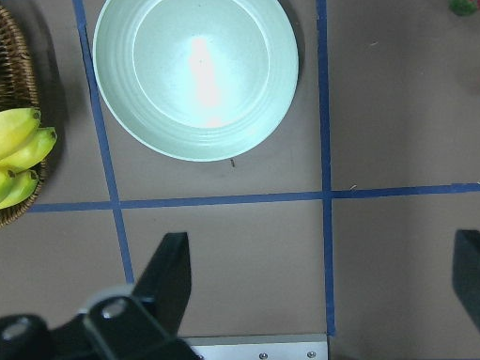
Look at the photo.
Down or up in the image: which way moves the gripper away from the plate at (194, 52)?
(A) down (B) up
A
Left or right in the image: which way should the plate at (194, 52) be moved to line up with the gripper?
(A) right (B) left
A
